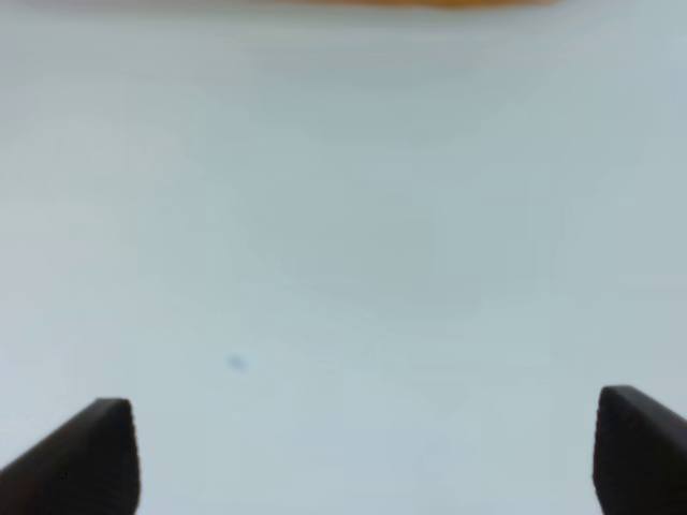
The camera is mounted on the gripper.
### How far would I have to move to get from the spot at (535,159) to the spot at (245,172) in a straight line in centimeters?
13.4 centimeters

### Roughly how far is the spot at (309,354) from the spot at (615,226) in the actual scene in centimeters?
15.2 centimeters

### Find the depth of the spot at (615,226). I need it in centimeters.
29.6 centimeters

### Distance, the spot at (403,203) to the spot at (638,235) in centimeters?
10.7 centimeters

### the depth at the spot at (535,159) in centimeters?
29.7 centimeters

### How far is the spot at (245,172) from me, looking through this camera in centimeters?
30.6 centimeters

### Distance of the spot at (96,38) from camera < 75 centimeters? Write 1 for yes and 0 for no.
1

